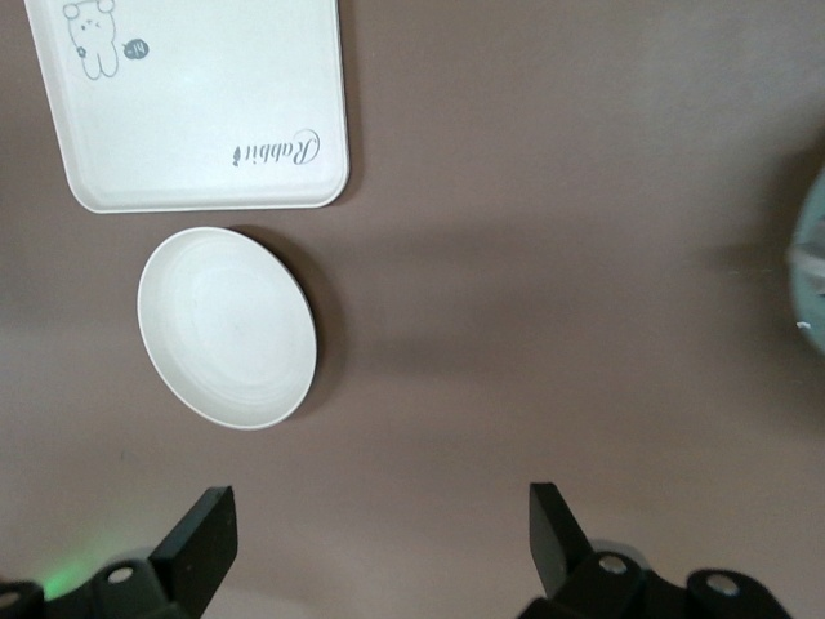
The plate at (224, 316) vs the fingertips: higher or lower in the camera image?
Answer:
higher
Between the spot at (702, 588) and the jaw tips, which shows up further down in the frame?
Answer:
the spot at (702, 588)
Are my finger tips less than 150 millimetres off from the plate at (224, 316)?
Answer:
no
